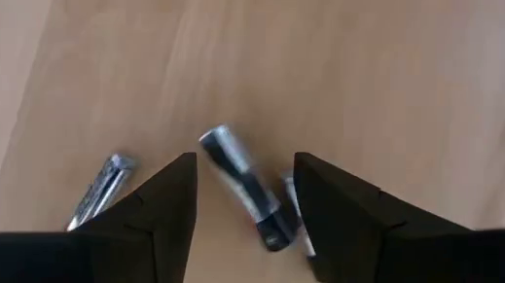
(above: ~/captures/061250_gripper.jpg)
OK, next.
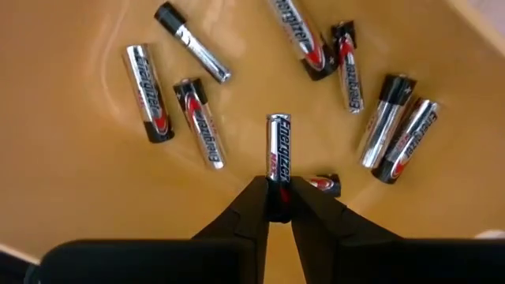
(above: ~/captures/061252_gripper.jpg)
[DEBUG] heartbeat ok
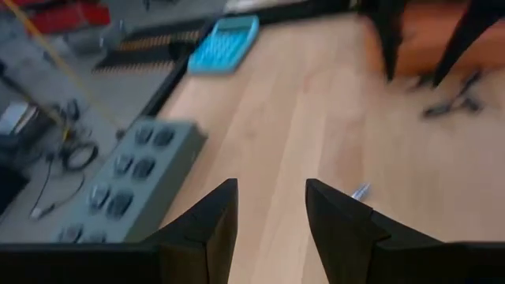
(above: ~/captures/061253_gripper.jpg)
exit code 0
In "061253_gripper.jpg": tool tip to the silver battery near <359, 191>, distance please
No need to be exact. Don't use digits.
Seven inches

